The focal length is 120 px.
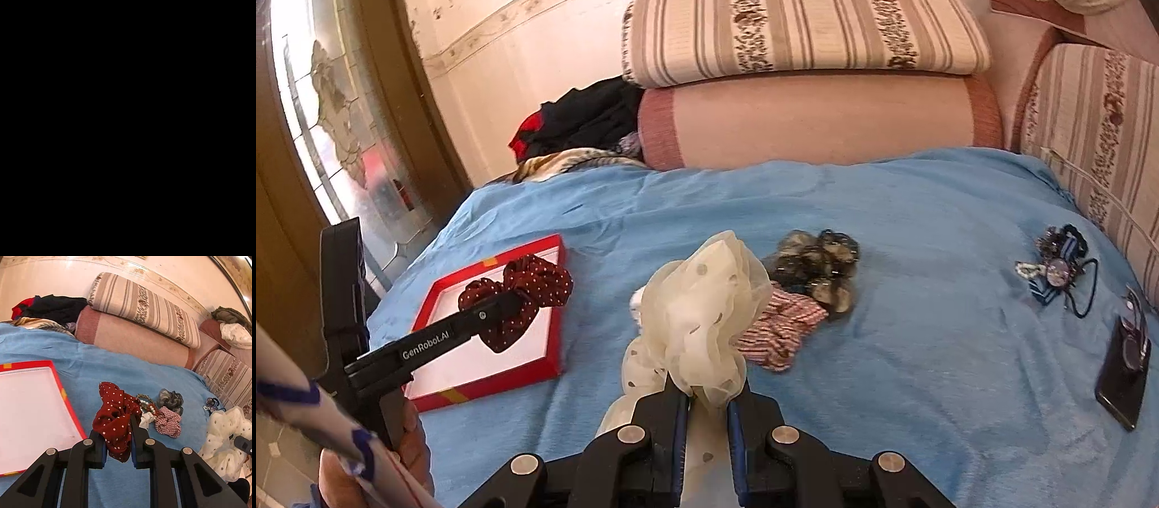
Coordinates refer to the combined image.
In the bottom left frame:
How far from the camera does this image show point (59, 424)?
192 millimetres

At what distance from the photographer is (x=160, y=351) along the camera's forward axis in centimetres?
68.9

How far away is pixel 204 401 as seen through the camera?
55.5cm

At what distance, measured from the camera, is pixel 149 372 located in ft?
1.755

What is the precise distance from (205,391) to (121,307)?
0.645m

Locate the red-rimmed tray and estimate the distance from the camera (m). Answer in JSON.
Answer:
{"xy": [58, 383], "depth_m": 0.249}

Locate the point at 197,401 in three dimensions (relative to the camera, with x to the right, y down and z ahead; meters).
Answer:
(0.342, 0.089, 0.511)

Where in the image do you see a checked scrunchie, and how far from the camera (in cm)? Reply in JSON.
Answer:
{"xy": [168, 423], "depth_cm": 28.9}

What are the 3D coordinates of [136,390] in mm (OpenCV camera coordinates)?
(32, 27, 380)

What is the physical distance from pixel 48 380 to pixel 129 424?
0.841 feet

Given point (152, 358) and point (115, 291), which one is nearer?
point (115, 291)

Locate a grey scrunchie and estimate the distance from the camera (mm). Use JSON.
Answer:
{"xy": [170, 400], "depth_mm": 341}

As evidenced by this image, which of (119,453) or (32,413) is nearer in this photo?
(119,453)

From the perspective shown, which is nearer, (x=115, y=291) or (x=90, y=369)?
(x=90, y=369)

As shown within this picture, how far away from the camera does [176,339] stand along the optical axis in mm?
644

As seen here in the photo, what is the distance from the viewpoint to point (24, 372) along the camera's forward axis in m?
0.235

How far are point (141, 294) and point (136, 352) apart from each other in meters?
0.344

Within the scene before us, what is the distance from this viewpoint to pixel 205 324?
0.864 m

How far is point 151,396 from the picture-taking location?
39.1cm

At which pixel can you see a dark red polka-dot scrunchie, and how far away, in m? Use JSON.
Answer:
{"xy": [116, 421], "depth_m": 0.089}

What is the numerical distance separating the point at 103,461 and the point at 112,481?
14.5 centimetres
